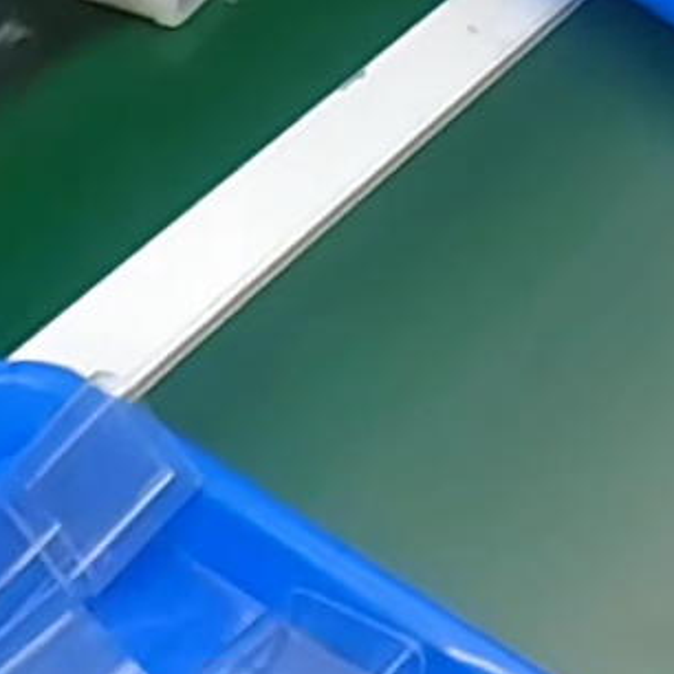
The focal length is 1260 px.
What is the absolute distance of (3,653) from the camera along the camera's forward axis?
1.103 feet

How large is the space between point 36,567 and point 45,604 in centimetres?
1.0

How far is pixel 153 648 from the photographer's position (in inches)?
13.55

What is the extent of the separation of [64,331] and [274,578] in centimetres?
12.1

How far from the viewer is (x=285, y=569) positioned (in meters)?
0.346

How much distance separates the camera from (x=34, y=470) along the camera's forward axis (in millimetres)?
355

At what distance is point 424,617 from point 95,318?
15.6 cm

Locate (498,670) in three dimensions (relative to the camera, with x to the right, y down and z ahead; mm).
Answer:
(41, 84, 327)

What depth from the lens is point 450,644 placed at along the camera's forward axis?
330mm

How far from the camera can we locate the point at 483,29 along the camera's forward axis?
1.649 feet

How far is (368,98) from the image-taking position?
477 millimetres

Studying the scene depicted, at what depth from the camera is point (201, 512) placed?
1.150ft

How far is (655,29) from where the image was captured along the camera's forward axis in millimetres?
519

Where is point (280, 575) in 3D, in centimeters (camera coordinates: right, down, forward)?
(-1.5, 6.5, 34.6)

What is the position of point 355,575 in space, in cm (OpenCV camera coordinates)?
(0.5, 6.3, 33.9)

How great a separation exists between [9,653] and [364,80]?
9.94 inches

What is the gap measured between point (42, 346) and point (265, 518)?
11.1 centimetres
